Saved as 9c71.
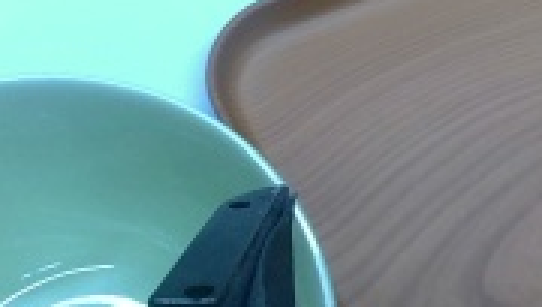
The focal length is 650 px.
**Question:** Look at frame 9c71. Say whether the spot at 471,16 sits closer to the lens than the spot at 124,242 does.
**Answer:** No.

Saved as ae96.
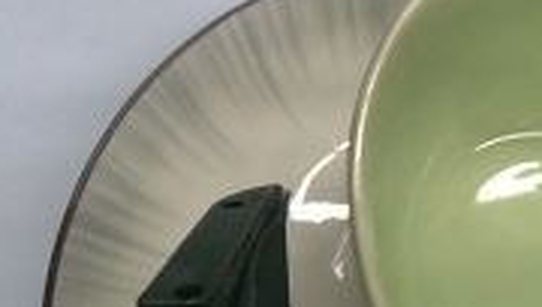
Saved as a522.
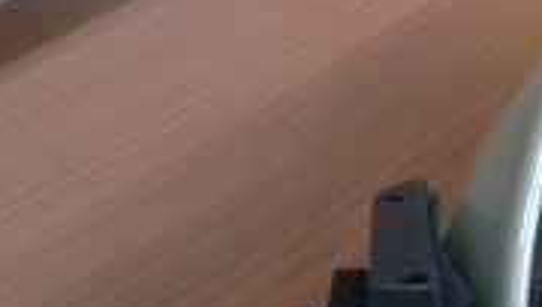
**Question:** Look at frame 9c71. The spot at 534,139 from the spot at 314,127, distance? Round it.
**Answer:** 7 cm.

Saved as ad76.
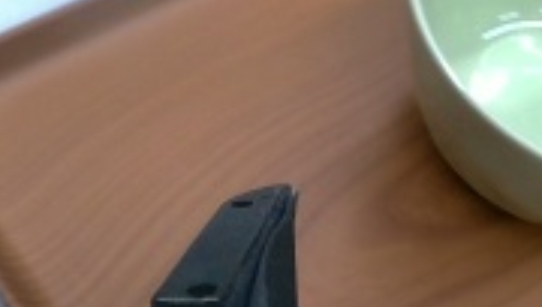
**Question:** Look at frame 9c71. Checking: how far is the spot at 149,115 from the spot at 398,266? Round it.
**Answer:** 9 cm.

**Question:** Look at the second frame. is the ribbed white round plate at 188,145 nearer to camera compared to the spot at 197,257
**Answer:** No.

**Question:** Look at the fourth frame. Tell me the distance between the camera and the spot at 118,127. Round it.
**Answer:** 22 cm.

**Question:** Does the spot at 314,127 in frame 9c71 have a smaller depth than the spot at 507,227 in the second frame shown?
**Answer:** No.

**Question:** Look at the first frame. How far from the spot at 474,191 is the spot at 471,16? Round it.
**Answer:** 7 cm.

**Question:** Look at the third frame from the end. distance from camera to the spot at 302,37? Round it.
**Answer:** 17 cm.

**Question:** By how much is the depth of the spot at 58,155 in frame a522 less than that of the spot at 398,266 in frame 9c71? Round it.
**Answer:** 5 cm.

